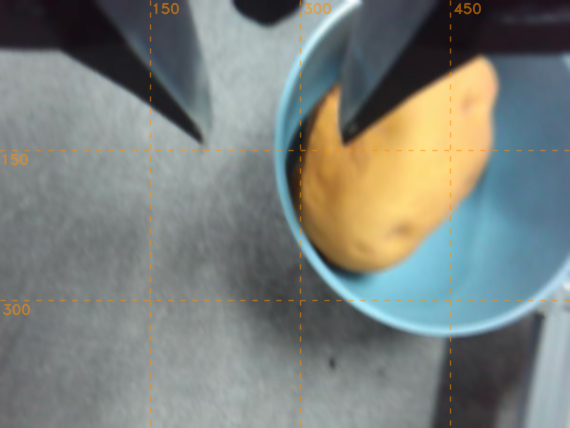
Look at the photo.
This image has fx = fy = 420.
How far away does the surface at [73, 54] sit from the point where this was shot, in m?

0.081

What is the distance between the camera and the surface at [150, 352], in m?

0.180

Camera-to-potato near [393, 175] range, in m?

0.144

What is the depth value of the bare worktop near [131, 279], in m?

0.179

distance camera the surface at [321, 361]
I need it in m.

0.195

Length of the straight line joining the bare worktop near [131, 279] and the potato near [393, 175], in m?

0.116

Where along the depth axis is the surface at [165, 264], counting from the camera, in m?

0.182

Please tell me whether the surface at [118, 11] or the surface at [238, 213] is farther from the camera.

surface at [238, 213]

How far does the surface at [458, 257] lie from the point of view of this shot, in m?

0.185

